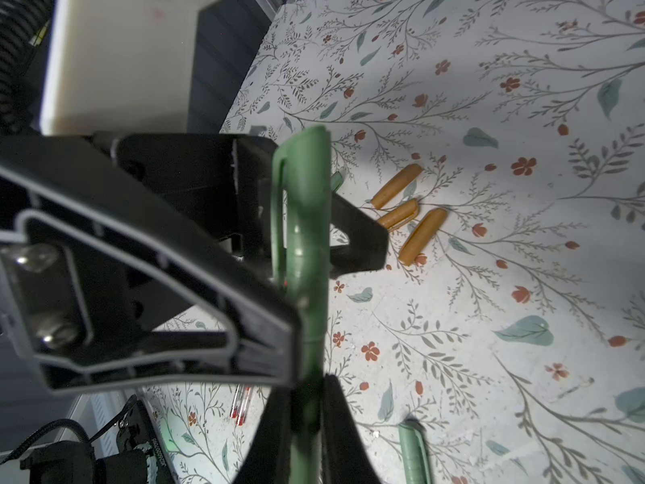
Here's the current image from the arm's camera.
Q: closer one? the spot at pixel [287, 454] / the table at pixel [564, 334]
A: The spot at pixel [287, 454].
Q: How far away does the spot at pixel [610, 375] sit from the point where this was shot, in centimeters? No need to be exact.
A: About 18 cm.
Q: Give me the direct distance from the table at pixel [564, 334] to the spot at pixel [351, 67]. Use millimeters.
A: About 366 mm.
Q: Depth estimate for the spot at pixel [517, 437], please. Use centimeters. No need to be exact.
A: About 19 cm.
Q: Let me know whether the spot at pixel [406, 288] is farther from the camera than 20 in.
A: No.
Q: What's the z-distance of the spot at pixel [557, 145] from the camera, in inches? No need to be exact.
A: About 9 in.
